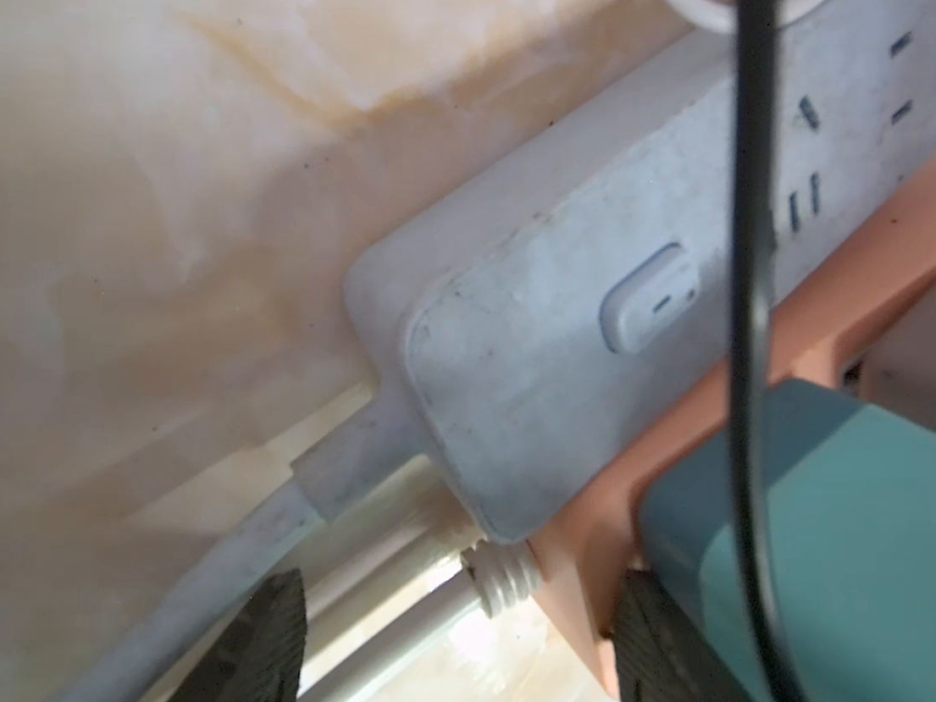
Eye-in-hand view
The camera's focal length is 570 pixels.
Question: From this vantage point, how far off is the teal charger @ (907, 592)?
(A) 2.7 inches (B) 5.7 inches
Answer: (A) 2.7 inches

Question: Seen from my wrist camera, is the teal charger @ (907, 592) above or below my line, and how far?
(A) 1.1 inches up (B) 1.1 inches down
Answer: (A) 1.1 inches up

Question: How far sideways must you move the gripper to be aligned with the teal charger @ (907, 592)?
(A) 2.2 inches right (B) 2.2 inches left
Answer: (A) 2.2 inches right

